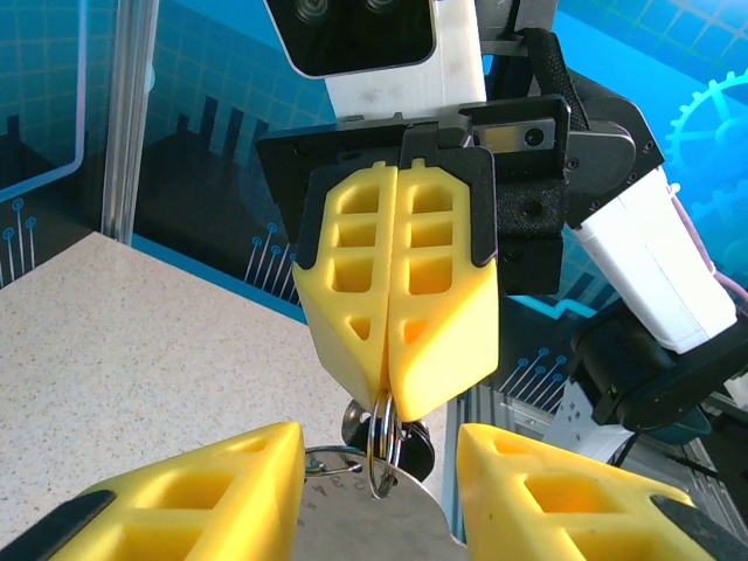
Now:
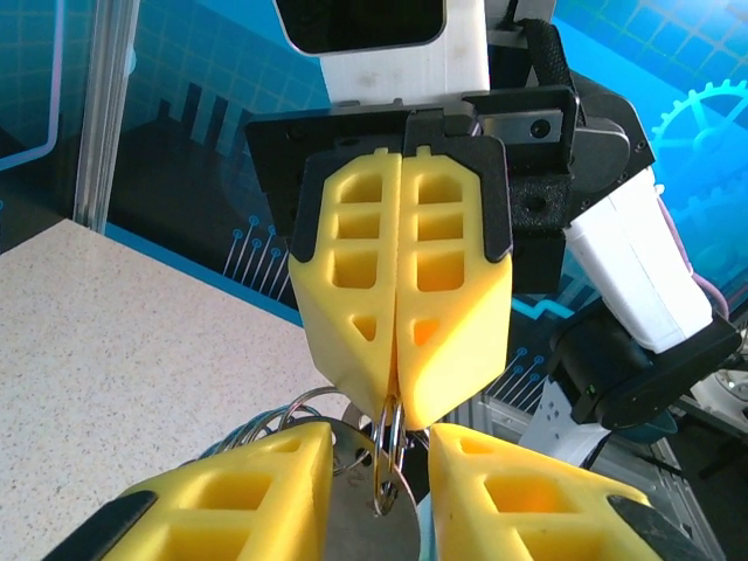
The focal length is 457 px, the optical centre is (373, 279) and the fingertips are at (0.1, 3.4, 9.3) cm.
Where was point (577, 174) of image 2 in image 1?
[581, 178]
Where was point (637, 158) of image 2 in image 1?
[645, 159]
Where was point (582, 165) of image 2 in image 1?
[587, 168]
